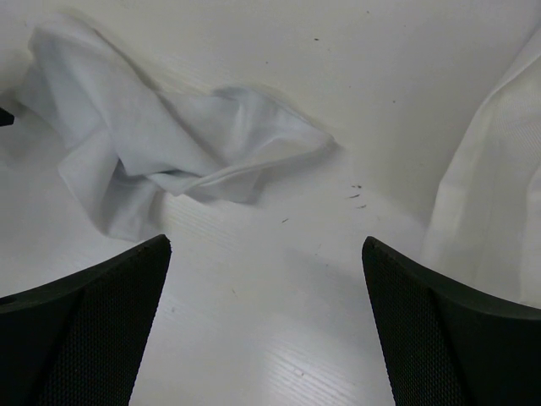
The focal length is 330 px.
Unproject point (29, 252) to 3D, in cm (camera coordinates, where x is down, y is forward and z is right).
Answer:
(6.0, 37.8, -28.7)

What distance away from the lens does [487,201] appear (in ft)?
0.698

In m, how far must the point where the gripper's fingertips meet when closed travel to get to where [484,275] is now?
0.160

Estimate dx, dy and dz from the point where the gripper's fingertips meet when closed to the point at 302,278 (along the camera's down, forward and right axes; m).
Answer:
(0.067, 0.218, 0.033)

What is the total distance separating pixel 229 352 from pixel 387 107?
324mm

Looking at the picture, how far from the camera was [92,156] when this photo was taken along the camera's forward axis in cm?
31.4

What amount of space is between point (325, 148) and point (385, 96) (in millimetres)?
89

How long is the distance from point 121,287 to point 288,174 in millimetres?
280

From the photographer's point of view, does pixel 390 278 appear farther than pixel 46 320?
Yes

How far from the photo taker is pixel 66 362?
7.7 centimetres

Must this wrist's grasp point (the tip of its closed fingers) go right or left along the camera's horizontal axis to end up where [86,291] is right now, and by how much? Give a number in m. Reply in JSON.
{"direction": "left", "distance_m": 0.044}

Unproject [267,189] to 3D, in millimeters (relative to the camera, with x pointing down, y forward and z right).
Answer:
(-13, 371, -12)

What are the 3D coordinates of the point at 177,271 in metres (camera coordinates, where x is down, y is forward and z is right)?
(0.079, 0.371, -0.112)

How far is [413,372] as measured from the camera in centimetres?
9.2

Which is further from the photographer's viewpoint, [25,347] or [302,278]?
[302,278]

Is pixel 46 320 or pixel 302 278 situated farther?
pixel 302 278

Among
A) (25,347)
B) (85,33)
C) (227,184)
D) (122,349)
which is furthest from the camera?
(85,33)

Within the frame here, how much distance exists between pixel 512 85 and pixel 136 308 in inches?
9.52

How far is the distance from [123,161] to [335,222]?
22.9 cm

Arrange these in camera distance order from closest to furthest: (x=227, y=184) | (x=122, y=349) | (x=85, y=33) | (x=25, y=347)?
1. (x=25, y=347)
2. (x=122, y=349)
3. (x=227, y=184)
4. (x=85, y=33)

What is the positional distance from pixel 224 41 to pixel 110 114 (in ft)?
0.518

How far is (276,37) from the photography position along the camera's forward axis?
0.375 meters

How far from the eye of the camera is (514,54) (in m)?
0.365

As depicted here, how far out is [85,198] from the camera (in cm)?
30.9

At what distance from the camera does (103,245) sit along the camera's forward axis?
37.5 centimetres

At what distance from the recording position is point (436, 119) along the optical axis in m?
0.367

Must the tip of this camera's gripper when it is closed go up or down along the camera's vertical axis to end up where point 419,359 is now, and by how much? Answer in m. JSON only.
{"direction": "down", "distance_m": 0.024}
